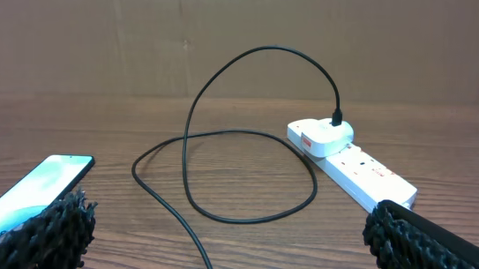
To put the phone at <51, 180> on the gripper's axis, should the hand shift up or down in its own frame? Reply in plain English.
It's down.

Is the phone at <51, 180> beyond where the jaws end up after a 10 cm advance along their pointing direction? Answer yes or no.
yes

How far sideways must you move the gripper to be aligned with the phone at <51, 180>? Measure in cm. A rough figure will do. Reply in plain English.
Estimate: 25 cm left.

